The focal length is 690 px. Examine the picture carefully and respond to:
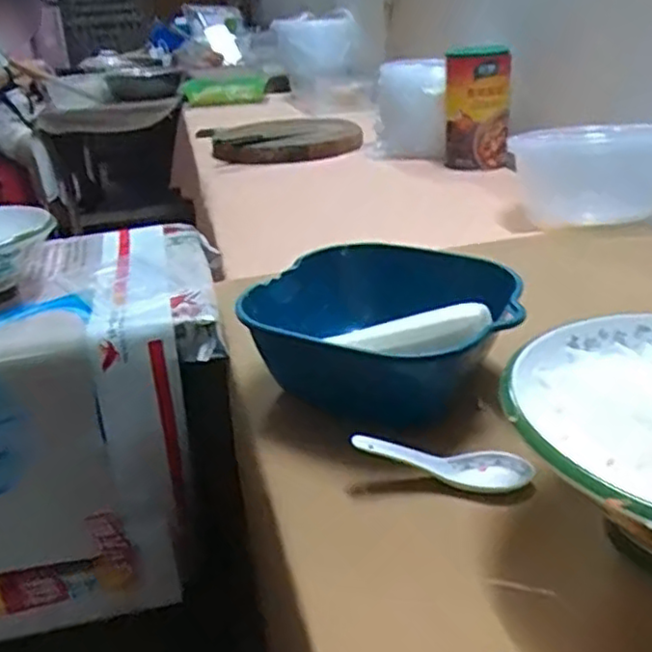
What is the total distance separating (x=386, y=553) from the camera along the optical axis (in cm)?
43.2

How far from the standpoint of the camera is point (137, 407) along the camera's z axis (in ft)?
2.354

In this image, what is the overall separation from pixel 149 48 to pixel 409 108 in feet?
5.223

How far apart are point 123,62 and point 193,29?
1.097 feet

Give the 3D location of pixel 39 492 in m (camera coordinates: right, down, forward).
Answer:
(-0.302, 0.175, 0.729)

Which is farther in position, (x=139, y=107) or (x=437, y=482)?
(x=139, y=107)

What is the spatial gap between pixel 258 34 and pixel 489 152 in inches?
65.97

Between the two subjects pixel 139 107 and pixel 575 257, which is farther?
pixel 139 107

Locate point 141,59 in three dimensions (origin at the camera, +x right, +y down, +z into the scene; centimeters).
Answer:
(-68.2, -98.4, 255.9)

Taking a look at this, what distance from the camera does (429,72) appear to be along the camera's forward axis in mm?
1330

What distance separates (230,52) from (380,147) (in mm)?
1403

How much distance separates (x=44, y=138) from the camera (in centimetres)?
202.1

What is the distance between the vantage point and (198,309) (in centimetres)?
71.2

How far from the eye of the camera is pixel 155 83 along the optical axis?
2116 mm

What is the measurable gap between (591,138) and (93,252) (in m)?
0.688

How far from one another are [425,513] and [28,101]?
2.252 metres

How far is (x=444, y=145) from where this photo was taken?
137.8 cm

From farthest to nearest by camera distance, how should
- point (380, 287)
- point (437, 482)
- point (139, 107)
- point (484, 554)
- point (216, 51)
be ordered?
1. point (216, 51)
2. point (139, 107)
3. point (380, 287)
4. point (437, 482)
5. point (484, 554)

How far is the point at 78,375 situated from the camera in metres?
0.682

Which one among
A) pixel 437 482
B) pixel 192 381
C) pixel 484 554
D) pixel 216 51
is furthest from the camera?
pixel 216 51

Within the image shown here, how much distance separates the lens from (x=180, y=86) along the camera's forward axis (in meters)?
2.146

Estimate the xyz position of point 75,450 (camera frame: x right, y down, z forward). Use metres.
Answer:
(-0.260, 0.130, 0.720)
